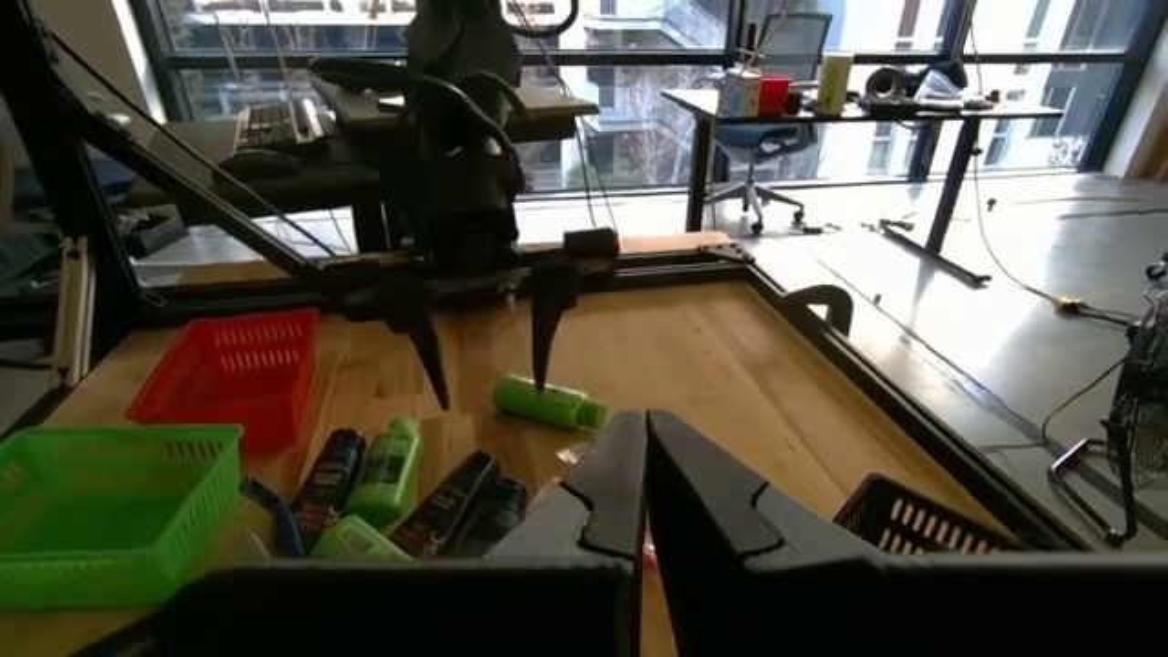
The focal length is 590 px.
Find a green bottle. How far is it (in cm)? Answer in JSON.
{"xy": [384, 493], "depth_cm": 40.3}
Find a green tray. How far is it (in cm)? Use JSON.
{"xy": [115, 493], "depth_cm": 41.8}
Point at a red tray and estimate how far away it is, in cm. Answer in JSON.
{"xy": [238, 367], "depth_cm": 55.8}
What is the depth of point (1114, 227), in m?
3.505
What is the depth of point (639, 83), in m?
3.494
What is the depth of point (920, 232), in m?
3.369
